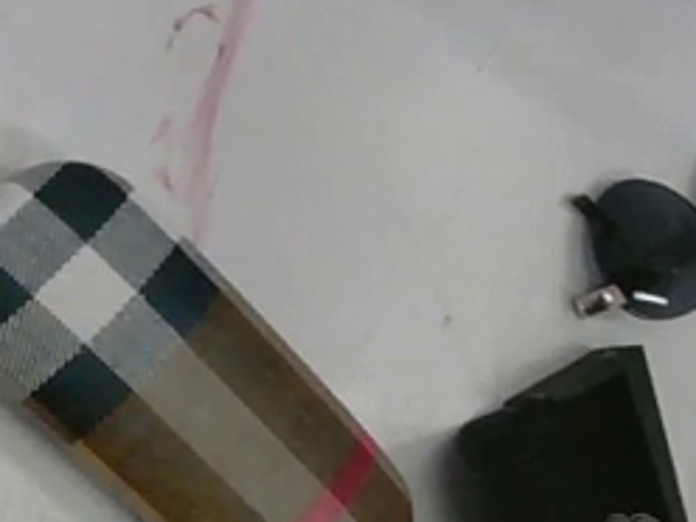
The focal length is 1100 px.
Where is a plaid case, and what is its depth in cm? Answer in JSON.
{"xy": [178, 405], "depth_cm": 27.9}
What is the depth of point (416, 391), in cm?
37.1
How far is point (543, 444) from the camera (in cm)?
37.9
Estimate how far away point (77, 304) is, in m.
0.264
